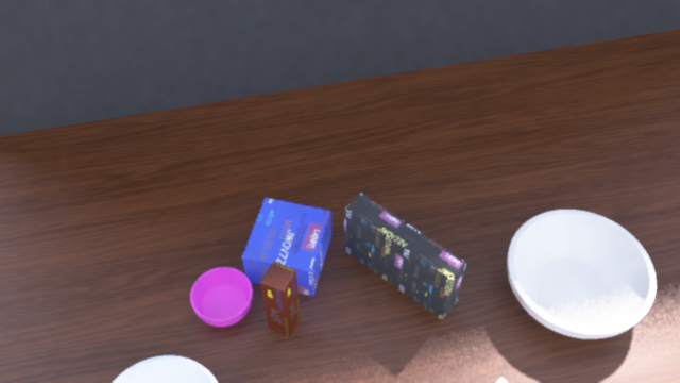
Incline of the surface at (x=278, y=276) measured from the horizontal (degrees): 0
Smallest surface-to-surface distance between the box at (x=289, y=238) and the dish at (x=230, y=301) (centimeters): 0.4
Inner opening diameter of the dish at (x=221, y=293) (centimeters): 5.2
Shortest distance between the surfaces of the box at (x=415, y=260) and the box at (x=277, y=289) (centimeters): 8.1
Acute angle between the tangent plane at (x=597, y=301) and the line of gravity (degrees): 90
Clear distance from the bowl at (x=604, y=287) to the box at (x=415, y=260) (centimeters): 4.4
